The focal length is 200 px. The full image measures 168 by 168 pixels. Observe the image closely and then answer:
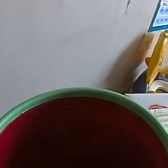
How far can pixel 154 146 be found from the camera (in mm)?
241

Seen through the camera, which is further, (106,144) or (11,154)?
(106,144)

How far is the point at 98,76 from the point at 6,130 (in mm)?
479

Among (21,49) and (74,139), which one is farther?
(21,49)

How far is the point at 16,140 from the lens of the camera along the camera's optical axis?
9.81 inches

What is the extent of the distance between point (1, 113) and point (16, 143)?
0.707ft

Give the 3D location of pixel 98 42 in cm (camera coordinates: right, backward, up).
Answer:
(4.1, -54.0, 11.6)

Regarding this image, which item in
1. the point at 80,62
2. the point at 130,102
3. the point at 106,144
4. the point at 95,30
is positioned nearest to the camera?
the point at 130,102

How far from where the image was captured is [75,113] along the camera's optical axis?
0.287m

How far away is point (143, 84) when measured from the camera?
0.805 metres

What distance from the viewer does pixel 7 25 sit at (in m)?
0.311

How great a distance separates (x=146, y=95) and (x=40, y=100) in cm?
19.4

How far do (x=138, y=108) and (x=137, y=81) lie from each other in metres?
0.605

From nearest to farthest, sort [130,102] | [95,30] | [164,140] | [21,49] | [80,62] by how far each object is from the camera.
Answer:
[164,140]
[130,102]
[21,49]
[95,30]
[80,62]

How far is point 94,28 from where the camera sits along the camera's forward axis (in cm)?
48.7

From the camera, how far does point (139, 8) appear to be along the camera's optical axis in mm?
569

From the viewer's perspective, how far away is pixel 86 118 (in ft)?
0.954

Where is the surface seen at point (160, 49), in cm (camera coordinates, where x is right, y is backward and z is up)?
(28.8, -69.2, 13.8)

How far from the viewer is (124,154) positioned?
11.09 inches

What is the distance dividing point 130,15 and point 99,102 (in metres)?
0.391

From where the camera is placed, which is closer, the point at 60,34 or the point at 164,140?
the point at 164,140

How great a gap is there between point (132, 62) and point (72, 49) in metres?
0.384

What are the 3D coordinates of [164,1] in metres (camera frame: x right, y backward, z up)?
(0.309, -0.651, 0.324)
